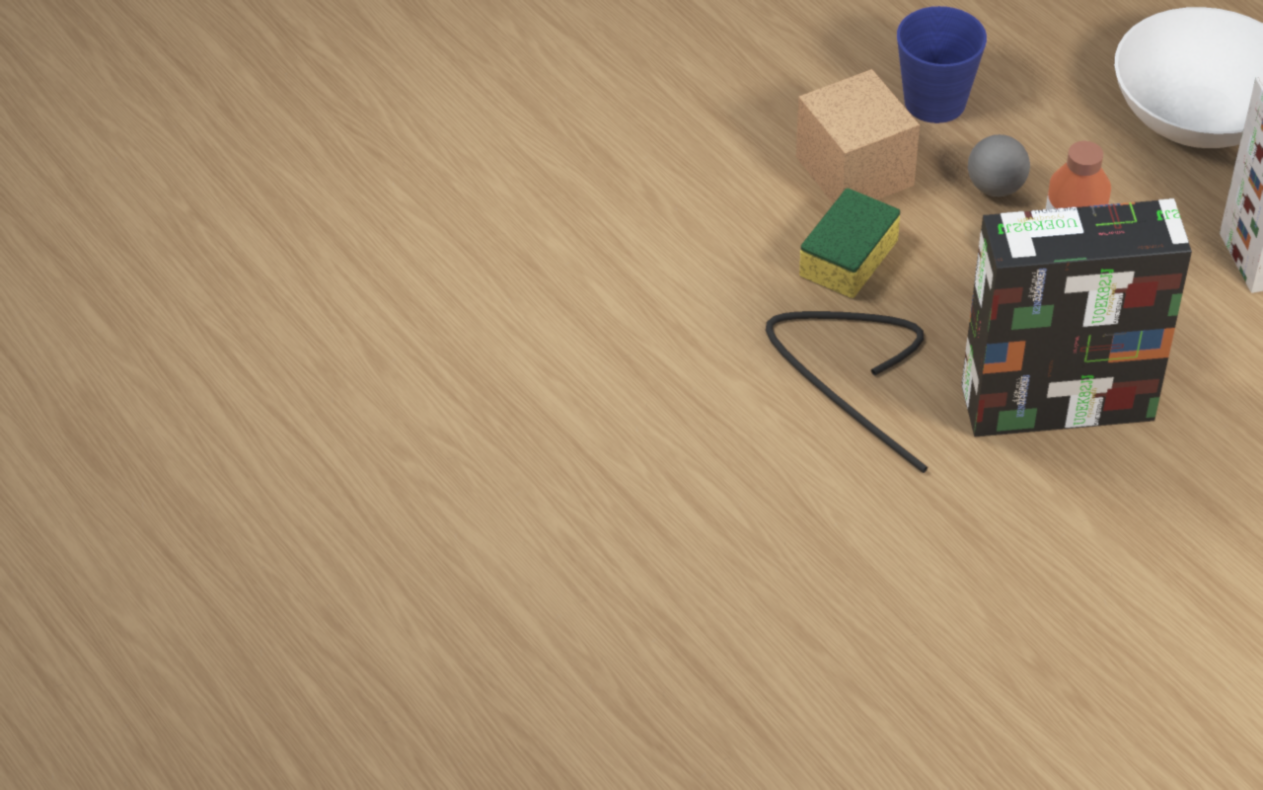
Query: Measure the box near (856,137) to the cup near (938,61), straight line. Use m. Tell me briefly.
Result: Roughly 0.19m.
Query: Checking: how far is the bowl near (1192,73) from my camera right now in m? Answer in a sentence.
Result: It's about 2.43m away.
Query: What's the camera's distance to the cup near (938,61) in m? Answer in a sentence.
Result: Its depth is about 2.42m.
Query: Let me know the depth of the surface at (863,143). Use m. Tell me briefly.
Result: Approximately 2.27m.
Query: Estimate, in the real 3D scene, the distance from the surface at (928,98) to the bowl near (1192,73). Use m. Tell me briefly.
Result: Estimated: 0.27m.
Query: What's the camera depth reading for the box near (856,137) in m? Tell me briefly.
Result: Close to 2.28m.
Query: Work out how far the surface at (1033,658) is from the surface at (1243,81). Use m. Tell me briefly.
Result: Just about 0.70m.
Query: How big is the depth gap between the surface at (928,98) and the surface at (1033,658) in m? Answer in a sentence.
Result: It's 0.37m deeper.
